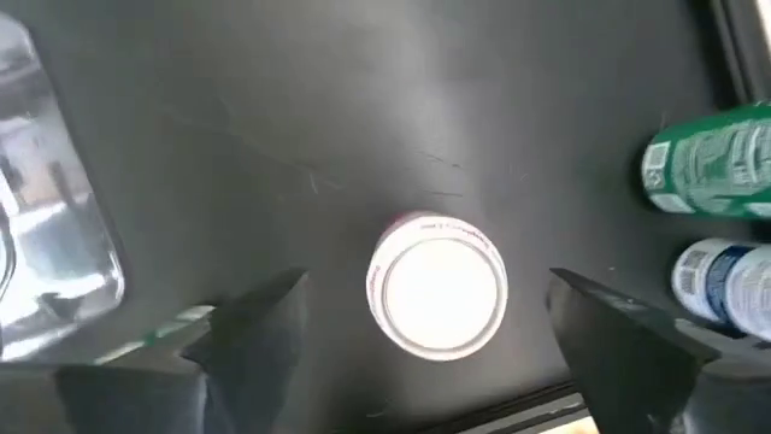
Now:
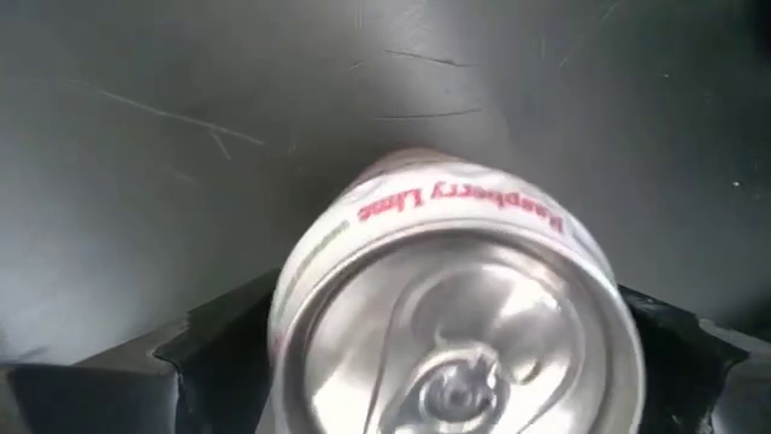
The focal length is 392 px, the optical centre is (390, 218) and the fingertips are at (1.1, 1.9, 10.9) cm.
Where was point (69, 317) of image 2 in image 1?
[180, 279]
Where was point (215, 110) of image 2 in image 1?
[318, 164]
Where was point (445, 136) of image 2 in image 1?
[447, 207]
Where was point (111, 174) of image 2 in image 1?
[240, 191]
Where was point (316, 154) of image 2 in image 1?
[369, 202]
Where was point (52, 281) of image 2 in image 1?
[174, 259]
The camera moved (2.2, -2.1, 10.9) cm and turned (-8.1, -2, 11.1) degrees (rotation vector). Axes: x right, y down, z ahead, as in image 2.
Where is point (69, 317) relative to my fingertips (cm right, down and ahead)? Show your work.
In image 1: (180, 279)
Lens distortion: small
Without the rotation = (180, 279) rotated by (8.1, 2, -11.1) degrees = (211, 259)
Parallax in x = 211 − 69 = 142 px
Pixels from centre = 211 − 390 = -179 px
Depth = (focal length × move right − pixels from centre × move ahead) / parallax = (392 × 2.2 − (-179) × 10.9) / 142 = (862.4 − (-1951.1)) / 142 = 2813.5 / 142 = 19.8 cm
Right of the camera ≈ -16.5 cm
Down from the camera ≈ 5.1 cm
Offset = (right, down, depth) − fingertips = (-16.5, 5.1, 19.8) − (1.1, 1.9, 10.9) = (-17.6, 3.2, 8.9) cm
Would closing now pinch that exact spot? no
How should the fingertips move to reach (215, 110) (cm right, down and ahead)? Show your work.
In image 1: (318, 164)
Lens distortion: small
Without the rotation = (318, 164) rotated by (8.1, 2, -11.1) degrees = (316, 121)
Parallax in x = 316 − 215 = 101 px
Pixels from centre = 316 − 390 = -74 px
Depth = (focal length × move right − pixels from centre × move ahead) / parallax = (392 × 2.2 − (-74) × 10.9) / 101 = (862.4 − (-806.6)) / 101 = 1669 / 101 = 16.5 cm
Right of the camera = (x − centre x) × depth / focal length = (215 − 390) × 16.5 / 392 = -7.4 cm
Down from the camera = (y − centre y) × depth / focal length = (110 − 218) × 16.5 / 392 = -4.5 cm
Offset = (right, down, depth) − fingertips = (-7.4, -4.5, 16.5) − (1.1, 1.9, 10.9) = (-8.5, -6.4, 5.6) cm
Would closing now pinch that exact spot? no
